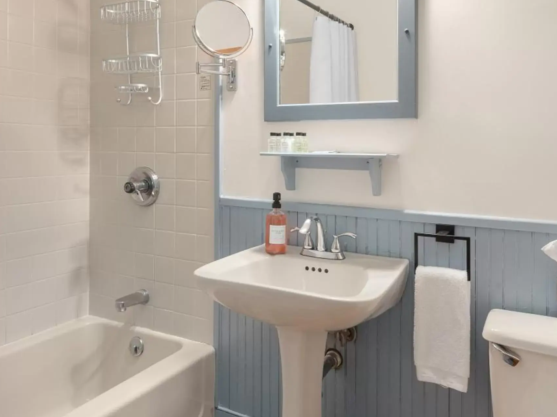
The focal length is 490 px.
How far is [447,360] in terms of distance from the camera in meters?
1.45

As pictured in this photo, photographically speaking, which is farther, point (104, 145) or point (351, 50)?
point (104, 145)

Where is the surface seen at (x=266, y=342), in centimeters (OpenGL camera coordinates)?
(-5, -52, -193)

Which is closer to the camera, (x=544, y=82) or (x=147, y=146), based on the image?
(x=544, y=82)

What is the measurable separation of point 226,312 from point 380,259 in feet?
2.36

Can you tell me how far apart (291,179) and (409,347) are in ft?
2.34

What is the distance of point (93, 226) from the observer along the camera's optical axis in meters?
2.37

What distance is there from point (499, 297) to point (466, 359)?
0.23 metres

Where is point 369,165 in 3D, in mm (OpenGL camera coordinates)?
(308, 147, -1657)

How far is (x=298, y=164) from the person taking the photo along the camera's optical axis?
182 centimetres

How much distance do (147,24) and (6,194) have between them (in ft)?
3.07

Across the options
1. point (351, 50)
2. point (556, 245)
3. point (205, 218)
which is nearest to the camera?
point (556, 245)

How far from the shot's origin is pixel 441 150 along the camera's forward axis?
1574 mm

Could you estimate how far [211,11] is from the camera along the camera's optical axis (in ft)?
6.07

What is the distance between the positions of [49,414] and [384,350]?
4.76ft

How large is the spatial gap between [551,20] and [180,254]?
1.59m

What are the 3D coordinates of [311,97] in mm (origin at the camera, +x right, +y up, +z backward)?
(119, 404, -1776)

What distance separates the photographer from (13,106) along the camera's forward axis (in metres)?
2.03

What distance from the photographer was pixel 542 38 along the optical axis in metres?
1.40

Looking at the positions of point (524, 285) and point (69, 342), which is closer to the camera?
point (524, 285)

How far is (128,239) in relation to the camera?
7.41ft

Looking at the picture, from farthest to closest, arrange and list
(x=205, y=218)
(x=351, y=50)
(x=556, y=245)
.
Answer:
(x=205, y=218)
(x=351, y=50)
(x=556, y=245)

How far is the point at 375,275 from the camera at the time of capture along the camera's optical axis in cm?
149
